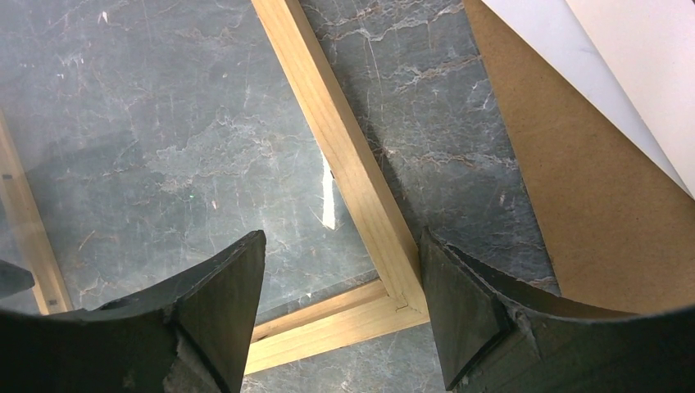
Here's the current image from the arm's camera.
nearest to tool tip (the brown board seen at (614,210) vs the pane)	the brown board
